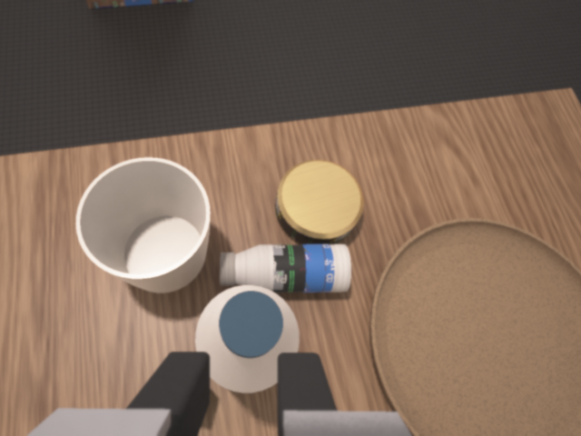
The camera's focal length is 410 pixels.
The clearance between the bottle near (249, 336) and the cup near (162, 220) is 1.6 inches.
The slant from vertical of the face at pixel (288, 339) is 25 degrees.
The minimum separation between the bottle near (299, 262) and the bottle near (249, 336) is 0.8 inches.
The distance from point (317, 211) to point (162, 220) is 6.1 inches.
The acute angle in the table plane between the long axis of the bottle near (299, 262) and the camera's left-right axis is 3 degrees.
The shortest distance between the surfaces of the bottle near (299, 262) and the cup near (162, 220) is 0.5 inches.
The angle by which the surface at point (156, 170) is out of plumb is 4 degrees.
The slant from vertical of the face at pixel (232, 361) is 25 degrees.
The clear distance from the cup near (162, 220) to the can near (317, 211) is 2.8 inches.
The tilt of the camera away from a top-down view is 23 degrees.
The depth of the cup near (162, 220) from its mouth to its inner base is 3.7 inches.
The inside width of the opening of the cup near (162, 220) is 3.7 inches.
